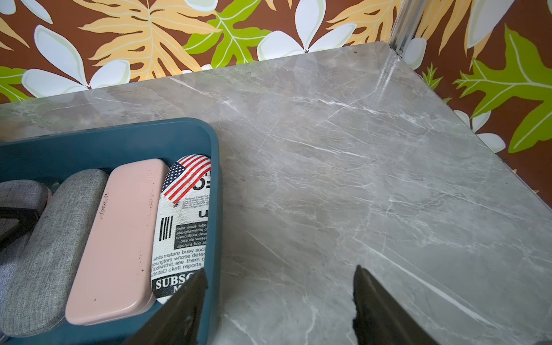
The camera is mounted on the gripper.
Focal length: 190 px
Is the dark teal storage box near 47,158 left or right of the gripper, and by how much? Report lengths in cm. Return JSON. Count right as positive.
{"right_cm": -29.6}
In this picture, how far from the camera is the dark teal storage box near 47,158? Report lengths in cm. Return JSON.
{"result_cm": 24.9}
